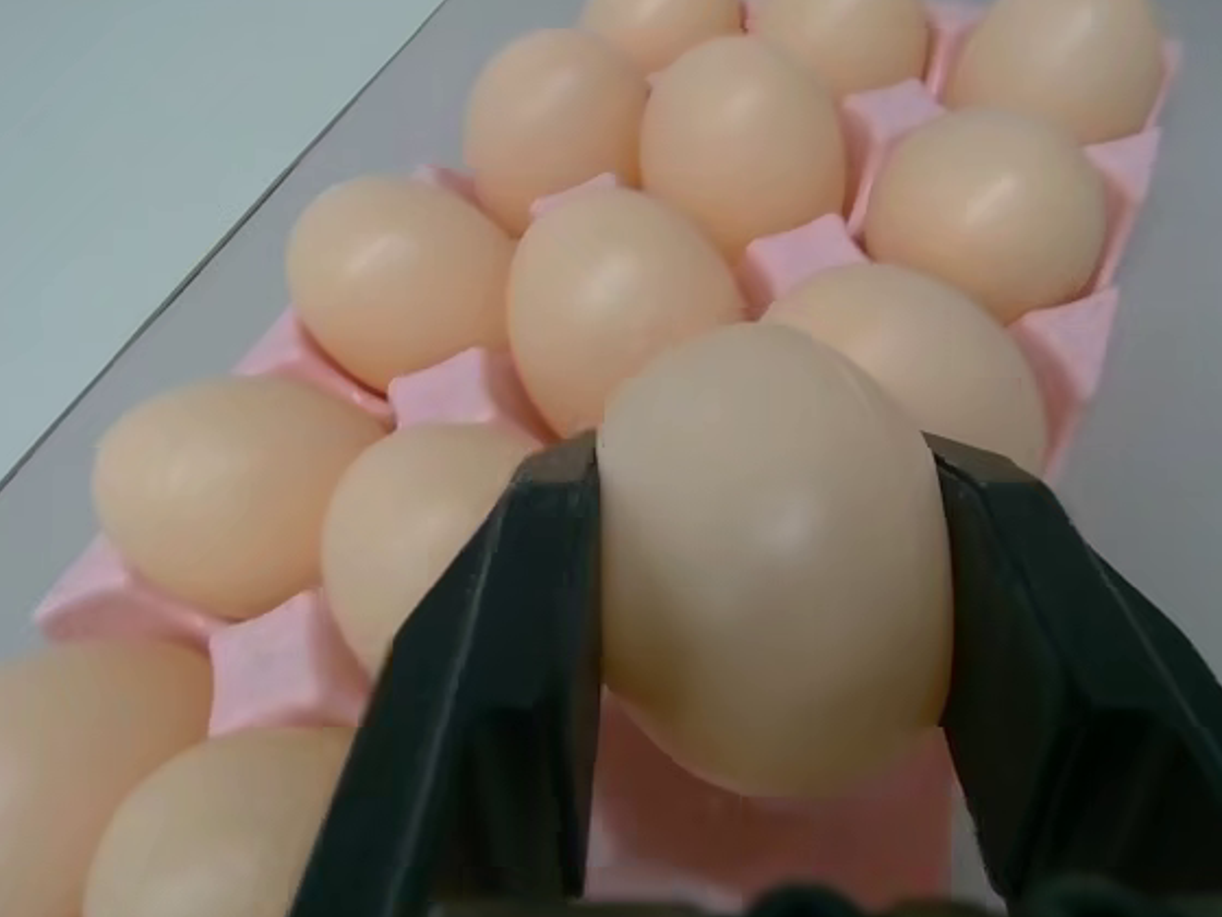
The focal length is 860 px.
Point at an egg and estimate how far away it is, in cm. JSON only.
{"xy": [214, 479], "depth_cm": 12.5}
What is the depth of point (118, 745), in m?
0.11
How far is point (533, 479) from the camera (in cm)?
8.4
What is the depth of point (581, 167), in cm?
16.7
